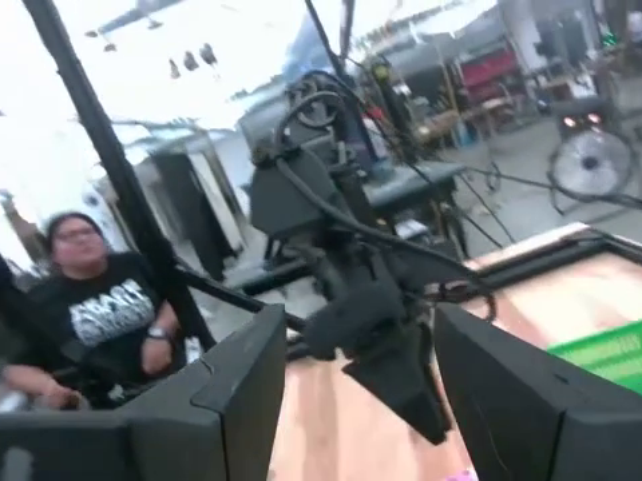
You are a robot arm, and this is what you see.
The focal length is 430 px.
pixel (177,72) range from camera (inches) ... 164.4
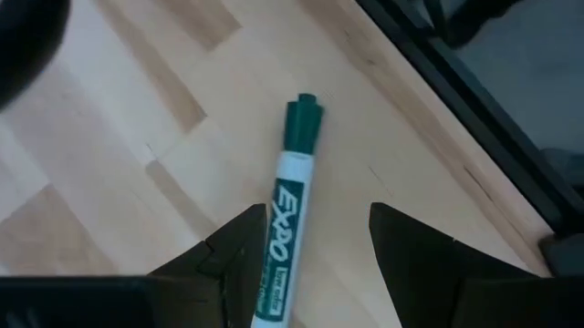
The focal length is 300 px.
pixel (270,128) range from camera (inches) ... 6.2
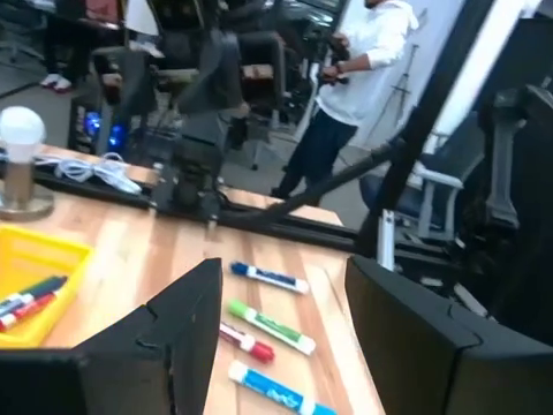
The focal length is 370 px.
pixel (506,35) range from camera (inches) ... 112.4
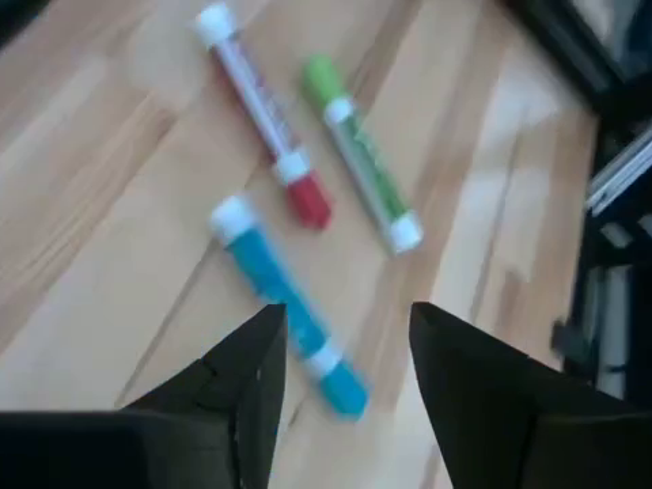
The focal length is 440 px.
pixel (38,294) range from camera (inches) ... 6.5
